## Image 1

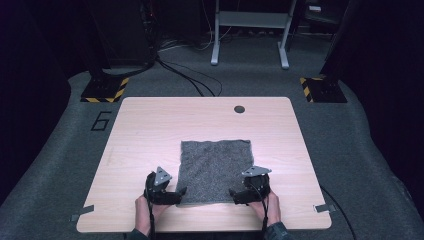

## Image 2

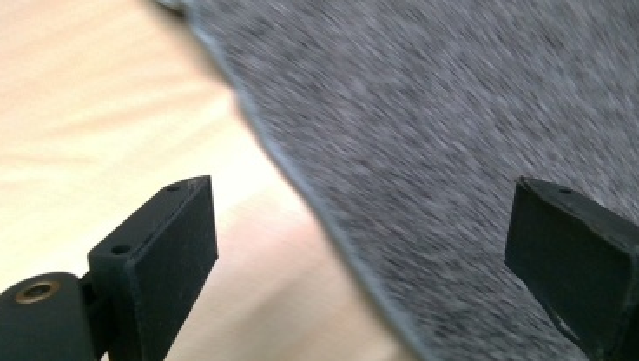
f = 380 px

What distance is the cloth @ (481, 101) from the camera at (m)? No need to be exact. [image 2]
0.17
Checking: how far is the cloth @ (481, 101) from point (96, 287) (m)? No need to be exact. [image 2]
0.16
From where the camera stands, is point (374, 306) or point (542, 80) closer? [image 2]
point (374, 306)
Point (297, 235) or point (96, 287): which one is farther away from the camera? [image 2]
point (297, 235)
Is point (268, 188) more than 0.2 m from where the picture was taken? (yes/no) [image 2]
No
